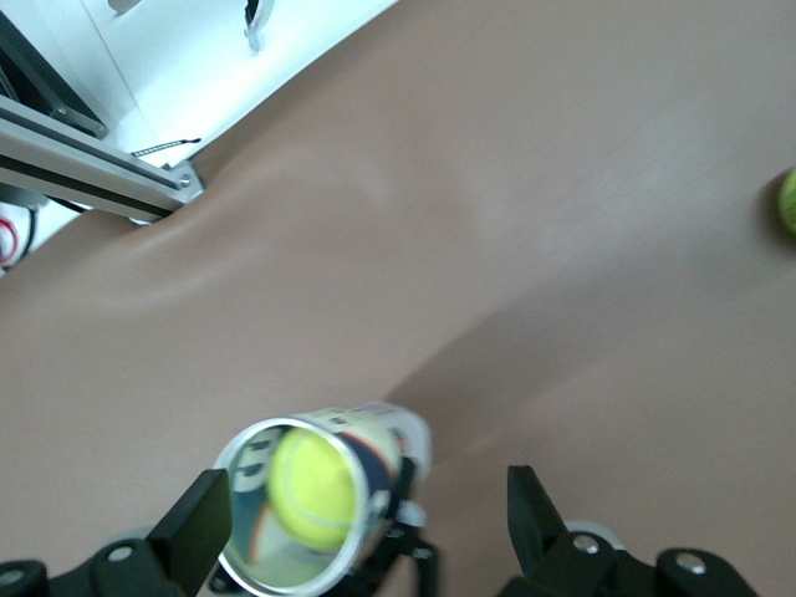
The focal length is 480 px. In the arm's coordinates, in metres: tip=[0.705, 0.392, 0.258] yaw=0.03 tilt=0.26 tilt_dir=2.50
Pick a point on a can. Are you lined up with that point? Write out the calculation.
Can: at (387, 435)
Spot straight below the gripper: (446, 381)
Error right in the picture ≈ -0.020 m
Error up in the picture ≈ -0.013 m
Picture right, in the arm's axes = (cos(yaw), sin(yaw)) = (cos(0.03), sin(0.03)) = (1.000, 0.030)
Picture up, in the arm's axes = (-sin(yaw), cos(yaw)) = (-0.030, 1.000)
Move = error right * picture right + error up * picture up = -0.020 * (1.000, 0.030) + (-0.013) * (-0.030, 1.000) = (-0.020, -0.014) m
Target = tip + move = (0.705, 0.392) + (-0.020, -0.014) = (0.685, 0.378) m
Length of the move = sqrt((-0.020)^2 + (-0.014)^2) = 0.024 m
Lined up (within 0.02 m)? 0.024 >= 0.02, so no
